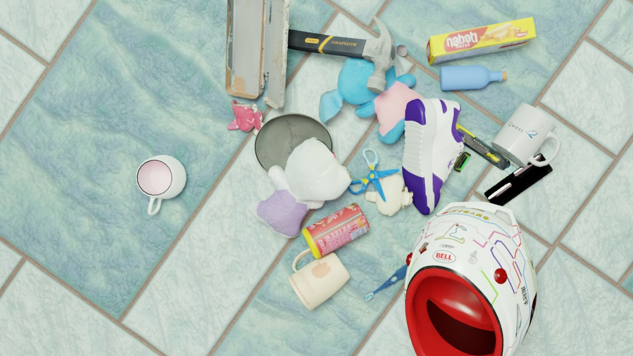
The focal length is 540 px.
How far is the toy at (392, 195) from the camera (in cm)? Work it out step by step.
Opposite edges: (366, 200), (403, 177)
Real span across the line of sight ≈ 8.8 cm
Span in the image = √((403 - 366)² + (200 - 177)²) = 44 px
Depth = focal length · real span / span in the image = 540 · 8.8 / 44 = 108.0 cm
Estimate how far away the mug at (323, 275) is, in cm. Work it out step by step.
Opposite edges: (293, 290), (338, 257)
Real span across the line of sight ≈ 11.2 cm
Span in the image = √((338 - 293)² + (290 - 257)²) = 56 px
Depth = focal length · real span / span in the image = 540 · 11.2 / 56 = 108.0 cm
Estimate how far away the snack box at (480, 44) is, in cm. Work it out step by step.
Opposite edges: (426, 51), (535, 29)
Real span across the line of sight ≈ 22.0 cm
Span in the image = √((535 - 426)² + (51 - 29)²) = 111 px
Depth = focal length · real span / span in the image = 540 · 22.0 / 111 = 107.0 cm
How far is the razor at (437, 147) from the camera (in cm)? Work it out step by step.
Opposite edges: (403, 150), (463, 150)
Real span across the line of sight ≈ 12.1 cm
Span in the image = 463 - 403 = 60 px
Depth = focal length · real span / span in the image = 540 · 12.1 / 60 = 108.9 cm
